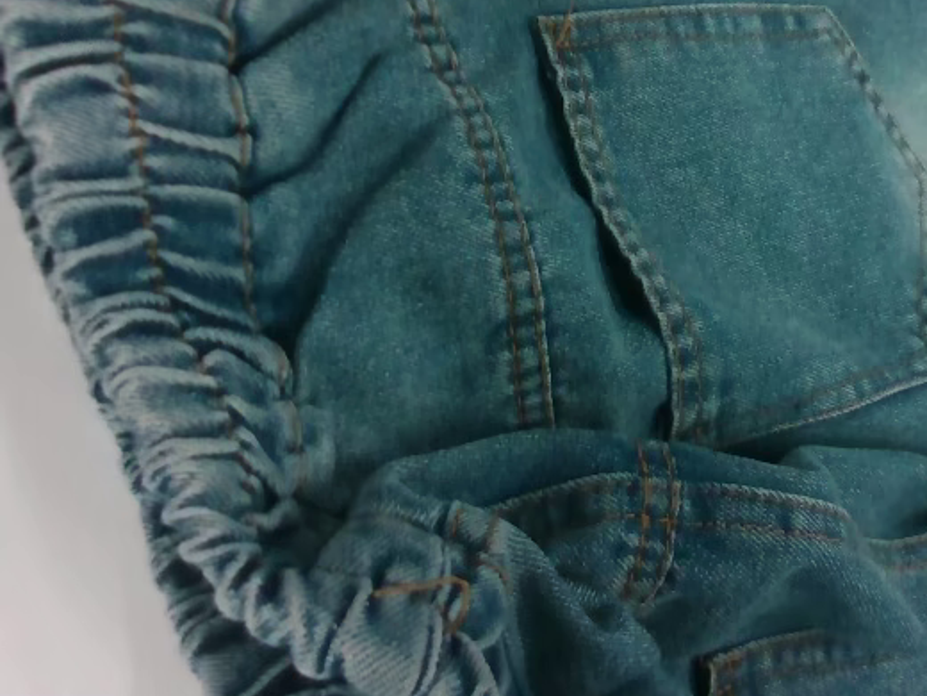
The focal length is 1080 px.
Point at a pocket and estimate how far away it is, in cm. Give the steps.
Pixel: (762, 193)
Endpoints: (695, 6), (840, 411)
Apparent size = √((840 - 695)² + (411 - 6)²) = 430 px
True size ≈ 11.4 cm
Distance from the camera = focal length · true size / apparent size = 1080 · 11.4 / 430 = 28.6 cm
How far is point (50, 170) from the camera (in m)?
0.191
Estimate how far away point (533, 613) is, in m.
0.206
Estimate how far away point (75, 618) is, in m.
0.192
